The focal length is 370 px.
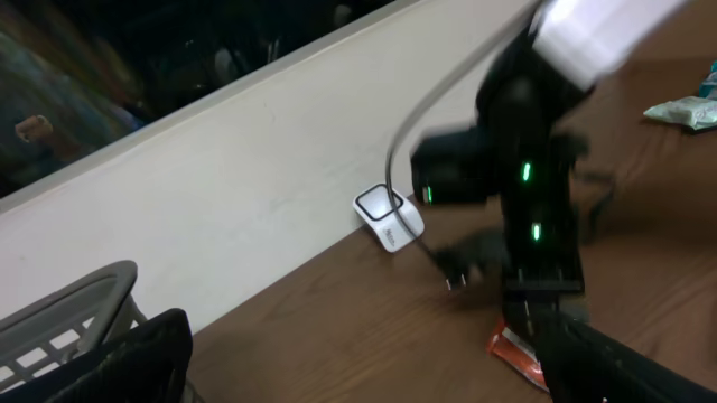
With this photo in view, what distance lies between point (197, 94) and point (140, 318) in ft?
1.564

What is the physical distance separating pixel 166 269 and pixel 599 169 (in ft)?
2.598

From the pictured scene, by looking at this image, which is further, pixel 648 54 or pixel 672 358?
pixel 648 54

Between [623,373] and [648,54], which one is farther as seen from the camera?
[648,54]

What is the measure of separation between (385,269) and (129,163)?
0.464 metres

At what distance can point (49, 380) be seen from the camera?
0.061 m

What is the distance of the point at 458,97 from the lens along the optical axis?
79.3 cm

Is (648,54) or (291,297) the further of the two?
(648,54)

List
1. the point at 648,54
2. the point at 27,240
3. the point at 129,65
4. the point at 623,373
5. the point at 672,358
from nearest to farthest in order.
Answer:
the point at 623,373, the point at 672,358, the point at 27,240, the point at 129,65, the point at 648,54

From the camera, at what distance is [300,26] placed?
2.415 feet

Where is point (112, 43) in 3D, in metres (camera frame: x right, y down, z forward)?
(-0.432, -0.276, 0.625)

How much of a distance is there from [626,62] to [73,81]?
1.231 m

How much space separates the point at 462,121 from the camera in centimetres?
81.2

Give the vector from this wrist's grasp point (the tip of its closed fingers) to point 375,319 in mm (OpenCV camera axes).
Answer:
(23, 143, 452)

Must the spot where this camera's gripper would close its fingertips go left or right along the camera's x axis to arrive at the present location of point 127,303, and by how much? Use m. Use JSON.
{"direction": "left", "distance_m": 0.209}

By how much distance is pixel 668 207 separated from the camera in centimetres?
49.5

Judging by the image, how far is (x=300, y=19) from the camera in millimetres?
733

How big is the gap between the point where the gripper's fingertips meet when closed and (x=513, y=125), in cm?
21.4

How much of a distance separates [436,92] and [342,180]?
0.272m

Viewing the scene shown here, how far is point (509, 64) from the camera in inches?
9.75

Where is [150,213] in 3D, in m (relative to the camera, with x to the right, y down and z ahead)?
(-0.365, 0.020, 0.626)

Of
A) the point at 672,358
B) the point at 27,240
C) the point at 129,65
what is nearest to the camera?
the point at 672,358

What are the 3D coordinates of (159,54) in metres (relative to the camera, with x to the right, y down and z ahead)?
(-0.366, -0.269, 0.655)

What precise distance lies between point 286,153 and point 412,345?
405 millimetres

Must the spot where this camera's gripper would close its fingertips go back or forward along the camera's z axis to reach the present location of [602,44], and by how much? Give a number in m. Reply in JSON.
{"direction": "forward", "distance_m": 0.124}

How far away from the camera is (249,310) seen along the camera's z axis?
0.705 m

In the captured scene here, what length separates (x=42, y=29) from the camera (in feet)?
1.918
